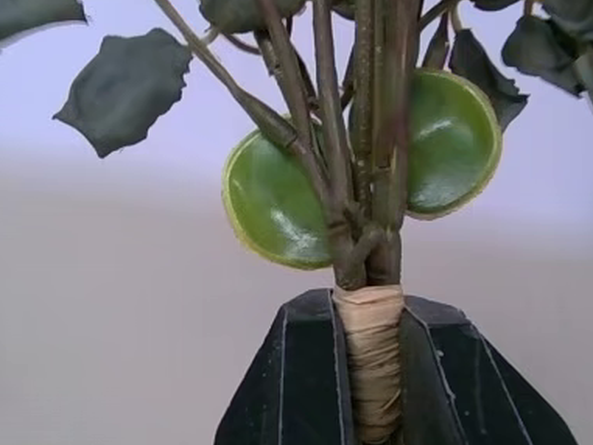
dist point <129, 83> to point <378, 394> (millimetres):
72
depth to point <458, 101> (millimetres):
102
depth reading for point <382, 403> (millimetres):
90
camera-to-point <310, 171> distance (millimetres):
100
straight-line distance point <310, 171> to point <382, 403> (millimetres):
38
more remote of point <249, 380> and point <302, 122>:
point <302, 122>
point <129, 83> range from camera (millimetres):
116
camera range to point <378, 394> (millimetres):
90
